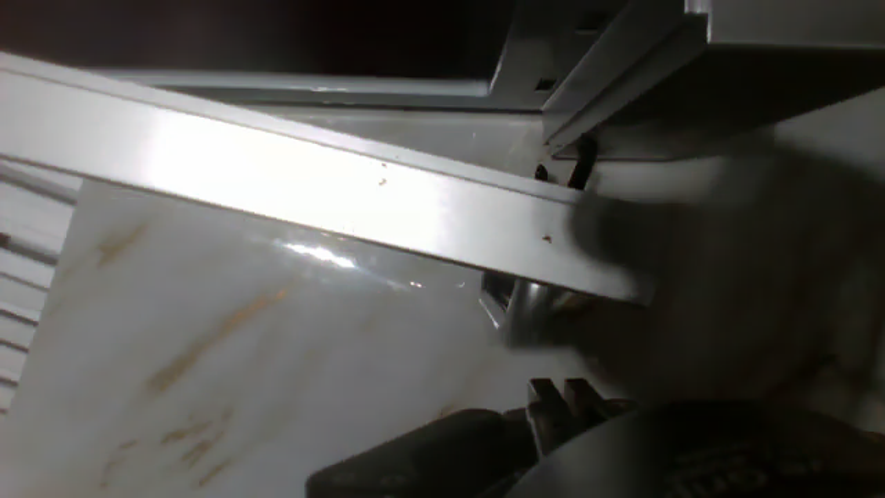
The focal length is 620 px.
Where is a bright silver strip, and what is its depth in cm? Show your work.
Location: (216, 154)
Opposite edges: (308, 225), (326, 146)
Size in pixels = √((326 - 308)² + (225 - 146)²) = 81 px
Physical size ≈ 2.2 cm
Distance from the camera = focal length · physical size / size in pixels = 620 · 2.2 / 81 = 16.8 cm
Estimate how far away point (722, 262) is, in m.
0.449
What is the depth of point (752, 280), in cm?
45.0
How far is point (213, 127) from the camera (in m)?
0.170
